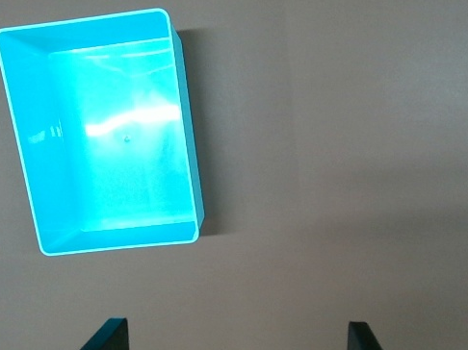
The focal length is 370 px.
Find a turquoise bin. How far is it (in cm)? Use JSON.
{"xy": [95, 85], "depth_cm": 60.4}
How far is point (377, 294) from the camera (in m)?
0.652
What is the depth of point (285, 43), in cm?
58.4
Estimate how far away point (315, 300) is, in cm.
65.7
